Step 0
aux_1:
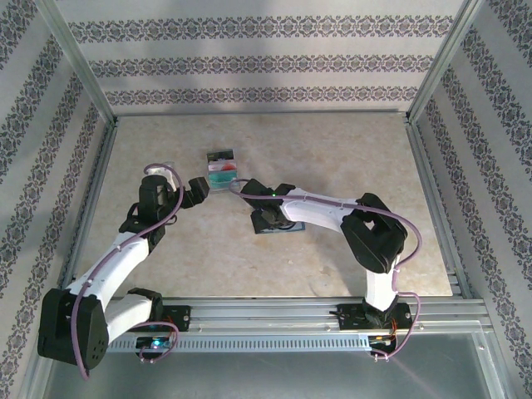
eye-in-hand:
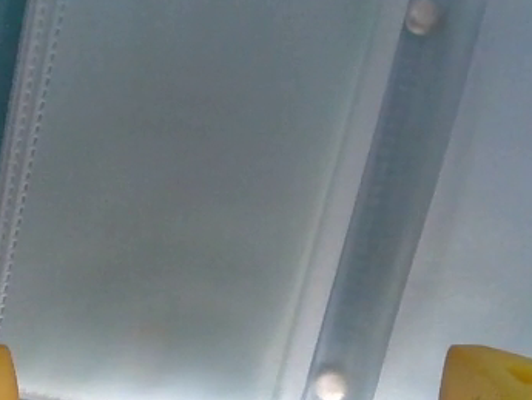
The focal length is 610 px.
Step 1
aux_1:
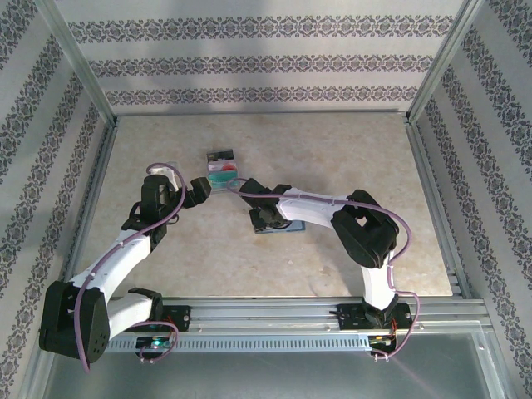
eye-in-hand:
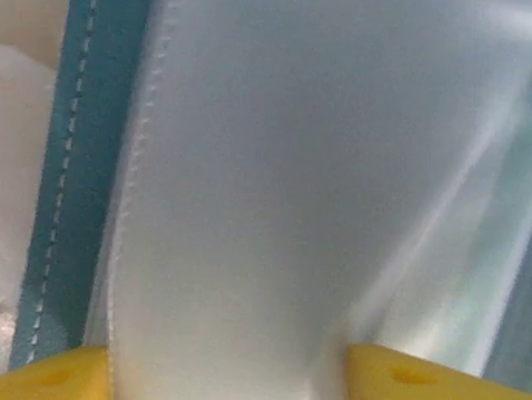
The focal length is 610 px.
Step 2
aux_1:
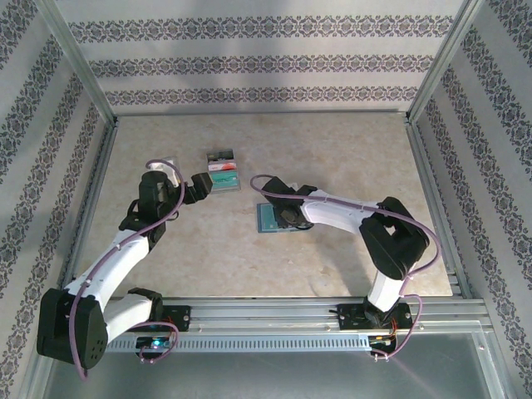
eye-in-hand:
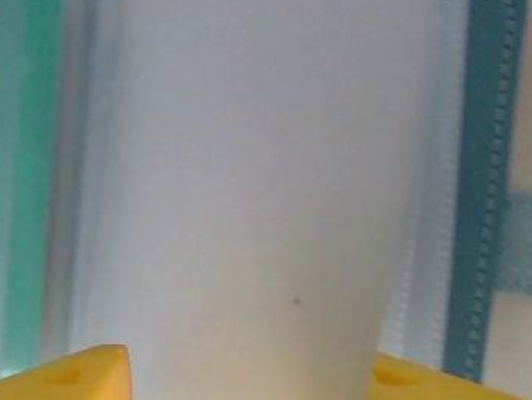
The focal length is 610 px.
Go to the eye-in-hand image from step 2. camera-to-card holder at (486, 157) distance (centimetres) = 12.2
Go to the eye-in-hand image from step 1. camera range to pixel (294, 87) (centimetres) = 8.1
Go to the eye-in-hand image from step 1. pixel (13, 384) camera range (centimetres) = 7.7
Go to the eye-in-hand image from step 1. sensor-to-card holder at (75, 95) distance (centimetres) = 8.6
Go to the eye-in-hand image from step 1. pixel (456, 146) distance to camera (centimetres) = 8.5
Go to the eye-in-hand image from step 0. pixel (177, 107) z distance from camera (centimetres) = 10.3
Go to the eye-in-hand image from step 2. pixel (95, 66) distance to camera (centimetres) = 10.6
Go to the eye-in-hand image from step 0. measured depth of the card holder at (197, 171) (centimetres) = 10.6
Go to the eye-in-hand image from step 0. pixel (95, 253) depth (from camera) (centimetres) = 10.8
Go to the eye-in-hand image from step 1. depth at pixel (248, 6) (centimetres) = 7.8
